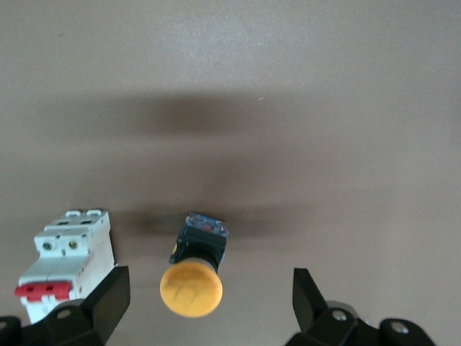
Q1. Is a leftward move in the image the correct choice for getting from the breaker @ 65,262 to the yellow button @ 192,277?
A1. no

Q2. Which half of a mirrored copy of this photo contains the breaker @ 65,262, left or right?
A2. right

